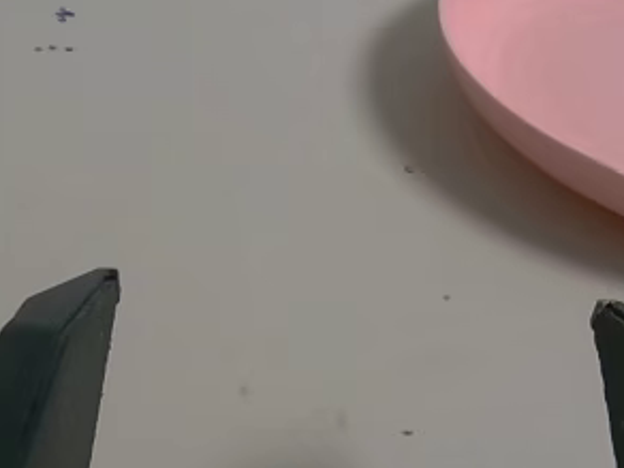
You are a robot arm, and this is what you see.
Distance of point (317, 22) from camera < 50 cm?
yes
Camera-to-point (400, 238) range (centimetres)? Digits only.
22.7
50 cm: is point (563, 325) farther than that from the camera?
no
